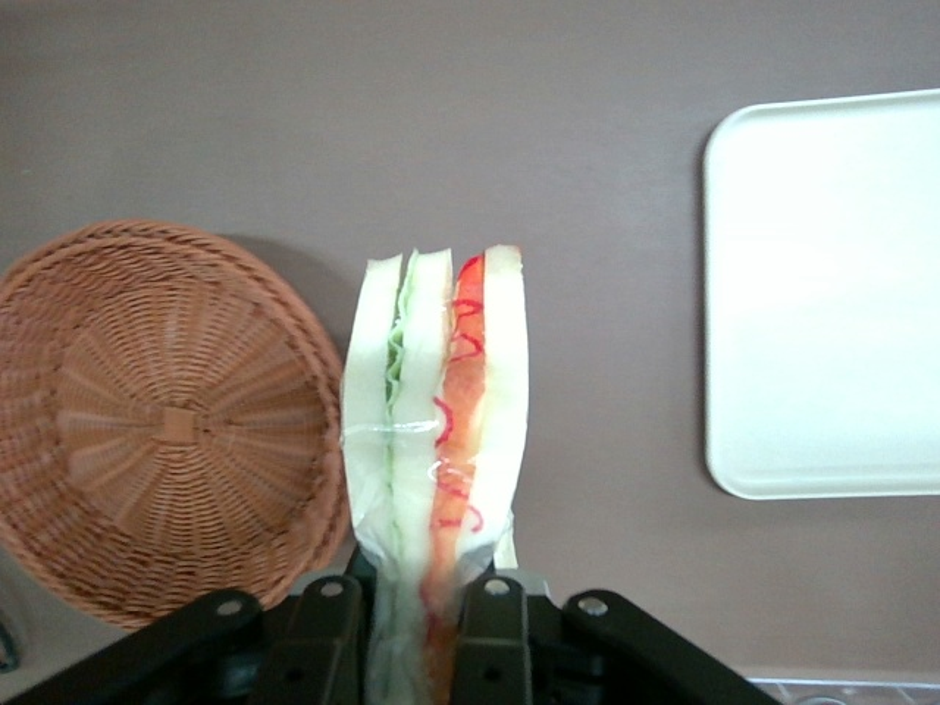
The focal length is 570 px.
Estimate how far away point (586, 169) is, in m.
0.39
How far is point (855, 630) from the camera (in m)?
0.42
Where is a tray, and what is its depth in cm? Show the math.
Location: (824, 187)
Endpoints: (821, 100), (821, 495)
Span in the image = 495 - 100 = 395 px
True span ≈ 26.7 cm
Distance = focal length × true span / span in the image = 570 × 26.7 / 395 = 38.5 cm
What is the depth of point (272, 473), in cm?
42.3
